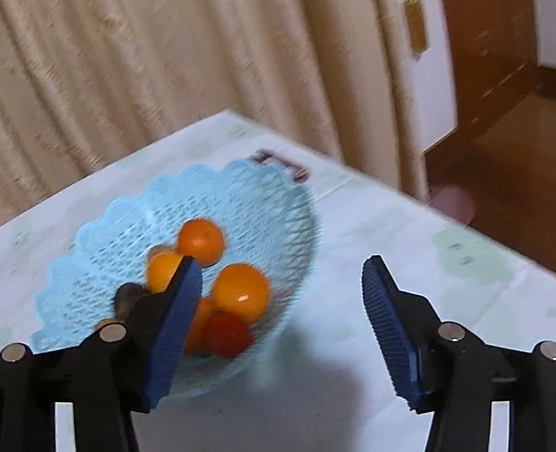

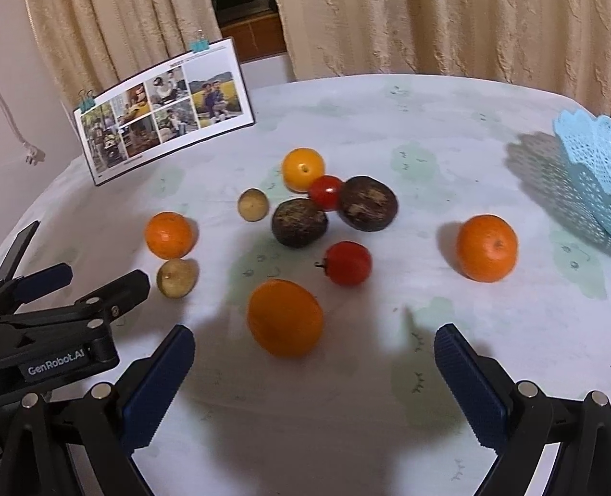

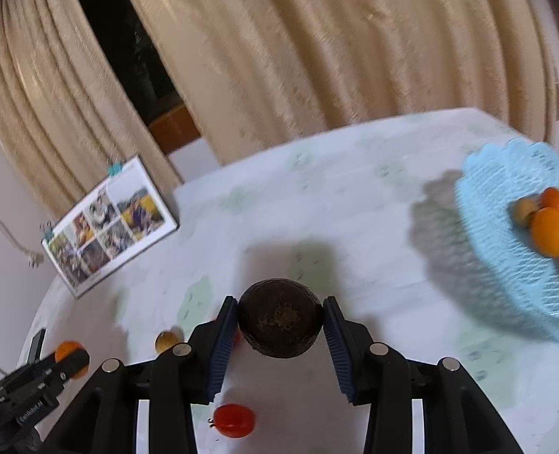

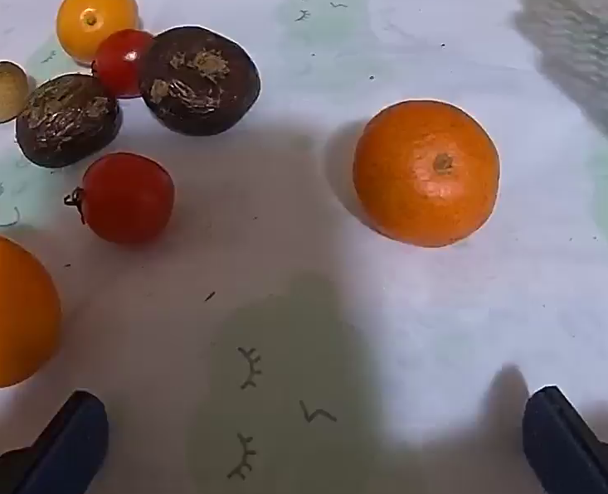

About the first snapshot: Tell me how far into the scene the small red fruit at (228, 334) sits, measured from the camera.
0.188 m
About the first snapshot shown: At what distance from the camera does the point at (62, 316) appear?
0.224 m
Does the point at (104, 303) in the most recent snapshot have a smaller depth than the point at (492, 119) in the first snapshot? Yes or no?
yes
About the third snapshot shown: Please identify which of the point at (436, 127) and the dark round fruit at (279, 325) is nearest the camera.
the dark round fruit at (279, 325)
